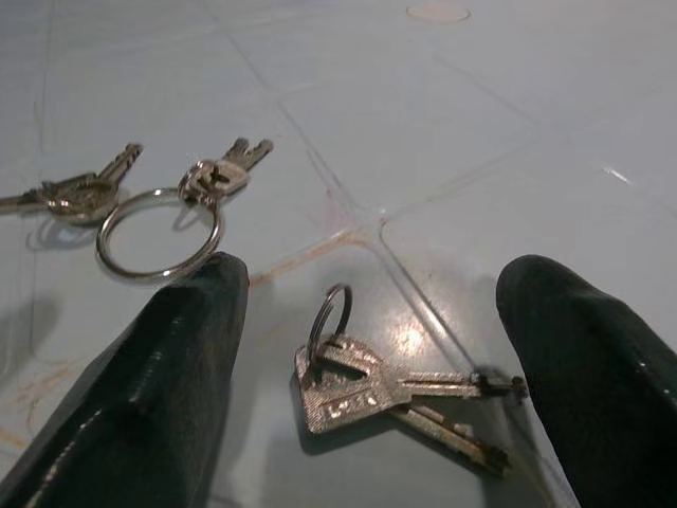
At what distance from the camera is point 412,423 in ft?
0.323

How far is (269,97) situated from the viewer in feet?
0.708

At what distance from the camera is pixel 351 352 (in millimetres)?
111

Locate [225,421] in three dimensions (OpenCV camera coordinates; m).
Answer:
(-0.026, 0.040, 0.100)

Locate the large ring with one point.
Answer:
[160, 228]

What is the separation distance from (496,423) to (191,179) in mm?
122

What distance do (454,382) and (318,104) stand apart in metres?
0.151

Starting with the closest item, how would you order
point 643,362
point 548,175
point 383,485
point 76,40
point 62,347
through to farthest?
1. point 643,362
2. point 383,485
3. point 62,347
4. point 548,175
5. point 76,40

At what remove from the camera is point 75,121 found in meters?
0.198

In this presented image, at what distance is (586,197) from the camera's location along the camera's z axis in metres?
0.159

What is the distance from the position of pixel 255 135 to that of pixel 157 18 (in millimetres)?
178

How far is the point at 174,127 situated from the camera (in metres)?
0.194

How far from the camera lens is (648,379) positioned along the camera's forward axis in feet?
0.195

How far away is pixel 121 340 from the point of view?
0.065 meters

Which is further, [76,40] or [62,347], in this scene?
[76,40]

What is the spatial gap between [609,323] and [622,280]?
0.244 ft

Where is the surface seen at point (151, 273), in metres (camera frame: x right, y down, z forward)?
(-0.056, 0.008, 0.133)
